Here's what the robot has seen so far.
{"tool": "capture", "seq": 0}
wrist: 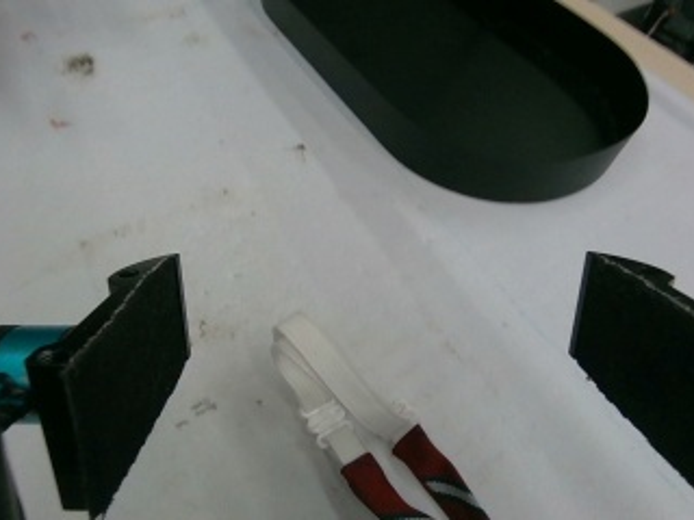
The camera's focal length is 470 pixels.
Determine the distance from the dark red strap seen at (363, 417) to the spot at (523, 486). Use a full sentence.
Measured point to point, the dark red strap seen at (363, 417) and the spot at (523, 486) are 6.6 cm apart.
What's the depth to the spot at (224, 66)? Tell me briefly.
The spot at (224, 66) sits 29.7 cm from the camera.
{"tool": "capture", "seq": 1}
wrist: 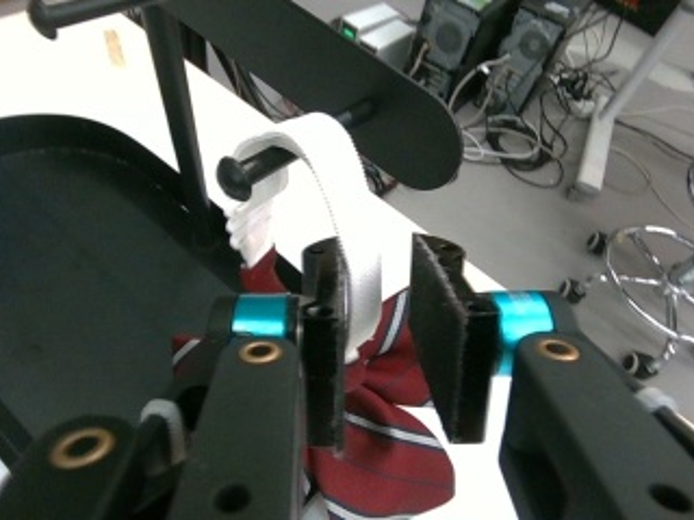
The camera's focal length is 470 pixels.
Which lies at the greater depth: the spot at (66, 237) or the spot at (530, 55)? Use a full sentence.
When the spot at (66, 237) and the spot at (530, 55) are compared by camera distance, the farther is the spot at (530, 55).
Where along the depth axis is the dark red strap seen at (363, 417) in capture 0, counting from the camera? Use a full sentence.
From where the picture was taken, the dark red strap seen at (363, 417) in capture 0 is about 15.8 cm away.
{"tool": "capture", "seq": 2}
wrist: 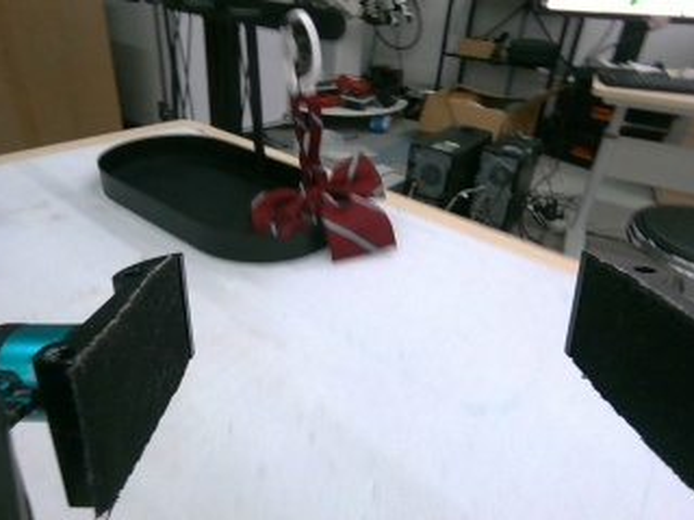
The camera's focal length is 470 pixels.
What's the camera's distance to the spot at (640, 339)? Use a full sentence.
In camera coordinates, the spot at (640, 339) has a depth of 8.1 cm.
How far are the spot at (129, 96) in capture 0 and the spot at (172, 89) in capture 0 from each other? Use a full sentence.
A straight line from the spot at (129, 96) in capture 0 to the spot at (172, 89) in capture 0 would be 2.5 cm long.
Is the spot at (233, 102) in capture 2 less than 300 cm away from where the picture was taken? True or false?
True
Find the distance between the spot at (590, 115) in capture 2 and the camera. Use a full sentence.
The spot at (590, 115) in capture 2 sits 268.9 cm from the camera.
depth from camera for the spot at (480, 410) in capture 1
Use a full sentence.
The spot at (480, 410) in capture 1 lies at roughly 7.7 cm from the camera.
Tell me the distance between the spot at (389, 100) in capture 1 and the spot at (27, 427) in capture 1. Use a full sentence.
The 3D distance between the spot at (389, 100) in capture 1 and the spot at (27, 427) in capture 1 comes to 22.6 cm.
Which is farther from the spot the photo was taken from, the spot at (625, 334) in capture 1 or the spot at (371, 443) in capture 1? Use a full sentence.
Ranking the spot at (625, 334) in capture 1 and the spot at (371, 443) in capture 1 by depth, the farther comes out as the spot at (625, 334) in capture 1.
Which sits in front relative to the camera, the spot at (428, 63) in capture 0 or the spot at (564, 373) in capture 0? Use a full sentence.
When the spot at (428, 63) in capture 0 and the spot at (564, 373) in capture 0 are compared by distance to the camera, the closer is the spot at (564, 373) in capture 0.
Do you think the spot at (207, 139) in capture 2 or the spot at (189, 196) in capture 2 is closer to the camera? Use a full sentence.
Checking the spot at (207, 139) in capture 2 against the spot at (189, 196) in capture 2, the one with less depth is the spot at (189, 196) in capture 2.
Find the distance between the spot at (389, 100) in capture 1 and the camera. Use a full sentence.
The camera sees the spot at (389, 100) in capture 1 at a depth of 10.7 cm.
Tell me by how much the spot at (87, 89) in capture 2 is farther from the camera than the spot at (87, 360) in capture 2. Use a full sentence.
Compared with the spot at (87, 360) in capture 2, the spot at (87, 89) in capture 2 is farther from the lens by 166.8 cm.
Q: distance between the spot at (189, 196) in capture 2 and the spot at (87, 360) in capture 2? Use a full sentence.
The straight-line distance between the spot at (189, 196) in capture 2 and the spot at (87, 360) in capture 2 is 46.5 cm.
